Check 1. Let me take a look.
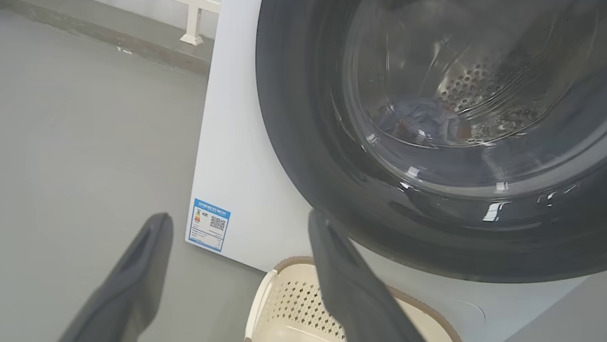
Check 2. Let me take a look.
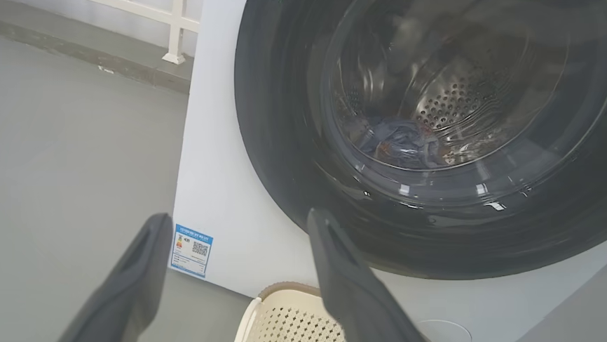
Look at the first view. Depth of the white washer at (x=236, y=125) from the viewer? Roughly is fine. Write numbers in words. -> nineteen inches
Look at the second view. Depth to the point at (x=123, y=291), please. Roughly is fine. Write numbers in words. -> three inches
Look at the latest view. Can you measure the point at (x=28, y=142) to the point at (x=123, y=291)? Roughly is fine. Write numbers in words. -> thirty-nine inches
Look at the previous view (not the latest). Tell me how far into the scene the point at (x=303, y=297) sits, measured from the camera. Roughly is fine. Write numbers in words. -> twenty-three inches
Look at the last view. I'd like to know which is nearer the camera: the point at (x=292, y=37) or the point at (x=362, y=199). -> the point at (x=292, y=37)
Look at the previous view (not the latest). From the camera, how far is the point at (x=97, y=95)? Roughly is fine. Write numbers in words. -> thirty-nine inches
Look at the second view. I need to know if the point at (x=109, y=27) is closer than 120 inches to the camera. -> yes
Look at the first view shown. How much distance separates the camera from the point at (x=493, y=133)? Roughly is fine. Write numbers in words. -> nineteen inches
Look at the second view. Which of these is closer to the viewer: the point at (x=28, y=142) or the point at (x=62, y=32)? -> the point at (x=28, y=142)
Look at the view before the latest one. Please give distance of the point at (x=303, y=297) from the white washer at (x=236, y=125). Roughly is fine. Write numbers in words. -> twelve inches
